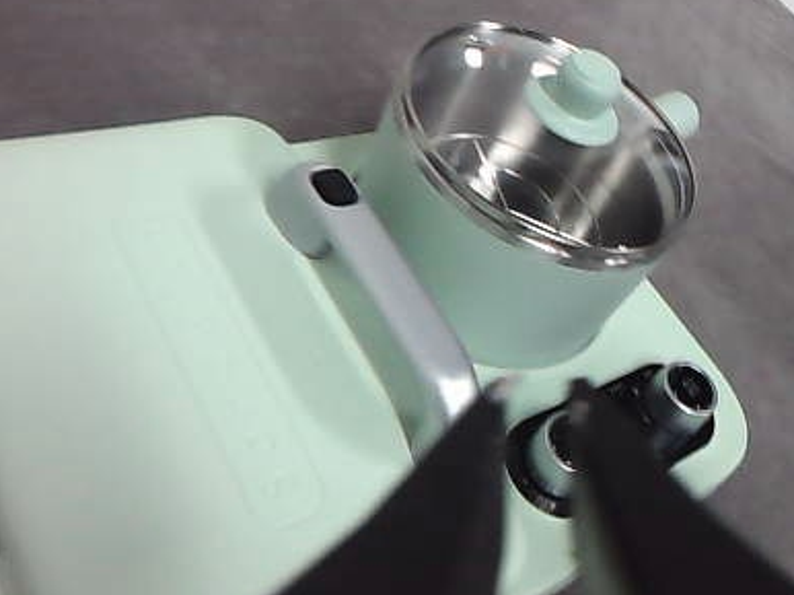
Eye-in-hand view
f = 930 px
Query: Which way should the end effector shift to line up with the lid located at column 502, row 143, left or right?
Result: left
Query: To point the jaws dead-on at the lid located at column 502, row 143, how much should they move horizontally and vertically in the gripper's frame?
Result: 0.019 m to the left / 0.078 m down
